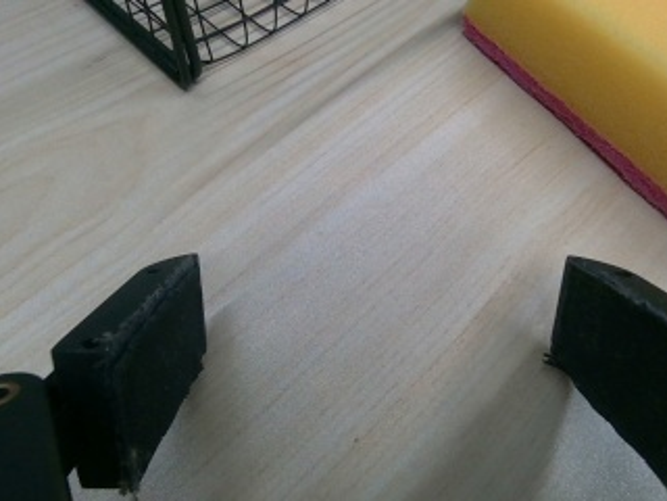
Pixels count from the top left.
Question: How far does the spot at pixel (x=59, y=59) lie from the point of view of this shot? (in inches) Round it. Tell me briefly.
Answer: Along the camera's viewing axis, the spot at pixel (x=59, y=59) is 6 in out.

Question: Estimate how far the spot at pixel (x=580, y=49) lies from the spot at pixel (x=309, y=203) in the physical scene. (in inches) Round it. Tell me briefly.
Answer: The distance from the spot at pixel (x=309, y=203) to the spot at pixel (x=580, y=49) is 3 in.

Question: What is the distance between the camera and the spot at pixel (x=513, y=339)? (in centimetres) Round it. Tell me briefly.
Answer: In this image, the depth of the spot at pixel (x=513, y=339) is roughly 11 cm.

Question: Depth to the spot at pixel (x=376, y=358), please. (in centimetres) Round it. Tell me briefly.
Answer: Measured from the camera, the spot at pixel (x=376, y=358) is 10 cm away.

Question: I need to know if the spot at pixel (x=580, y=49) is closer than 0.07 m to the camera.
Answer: No

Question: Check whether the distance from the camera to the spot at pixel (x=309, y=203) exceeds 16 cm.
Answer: No

